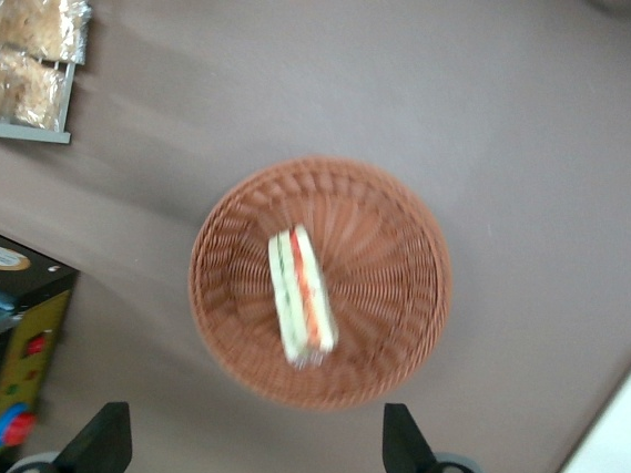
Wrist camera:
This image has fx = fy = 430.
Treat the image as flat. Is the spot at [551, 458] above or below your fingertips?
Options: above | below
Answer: below
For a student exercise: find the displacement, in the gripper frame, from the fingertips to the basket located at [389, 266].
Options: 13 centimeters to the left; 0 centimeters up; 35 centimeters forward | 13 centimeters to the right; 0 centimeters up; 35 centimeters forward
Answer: 13 centimeters to the right; 0 centimeters up; 35 centimeters forward
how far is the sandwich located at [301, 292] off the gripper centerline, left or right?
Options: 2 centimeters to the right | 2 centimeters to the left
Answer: 2 centimeters to the right
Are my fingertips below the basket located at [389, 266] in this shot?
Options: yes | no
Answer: yes
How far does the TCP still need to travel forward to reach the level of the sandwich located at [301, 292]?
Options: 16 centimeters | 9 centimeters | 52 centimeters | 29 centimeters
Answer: 29 centimeters
